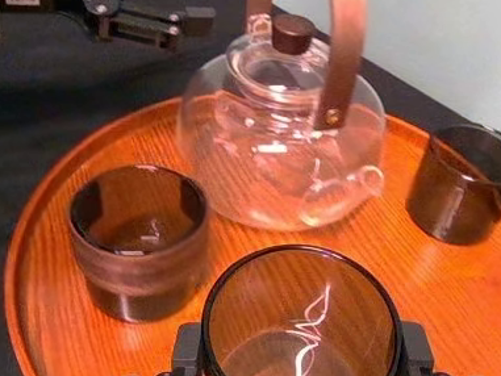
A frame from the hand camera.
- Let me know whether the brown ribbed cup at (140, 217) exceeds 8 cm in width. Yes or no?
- No
